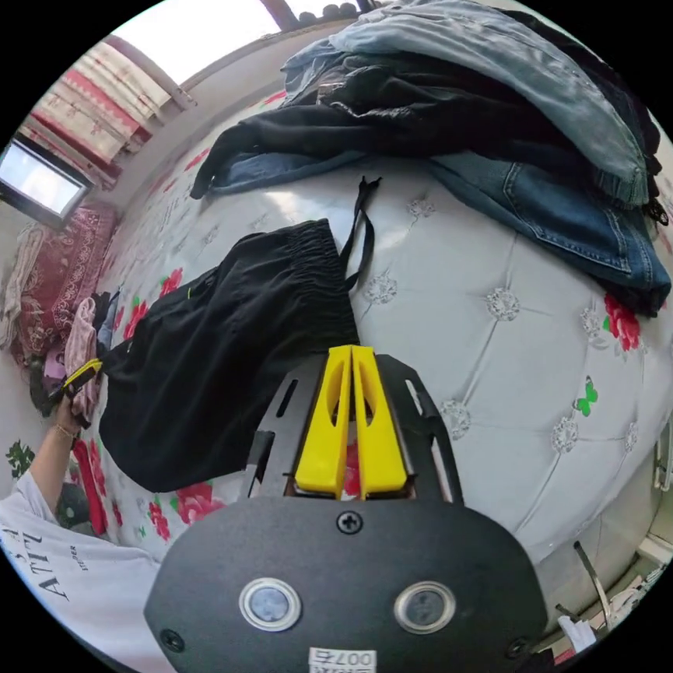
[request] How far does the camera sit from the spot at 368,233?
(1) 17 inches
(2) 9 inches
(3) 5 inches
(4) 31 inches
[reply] 2
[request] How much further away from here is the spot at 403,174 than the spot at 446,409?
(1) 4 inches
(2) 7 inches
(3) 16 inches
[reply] 1
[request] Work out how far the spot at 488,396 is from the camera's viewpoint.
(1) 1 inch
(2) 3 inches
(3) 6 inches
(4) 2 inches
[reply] 3
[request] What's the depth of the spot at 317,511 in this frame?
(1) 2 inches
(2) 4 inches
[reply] 1
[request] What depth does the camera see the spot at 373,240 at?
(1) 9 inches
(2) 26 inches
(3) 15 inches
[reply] 1
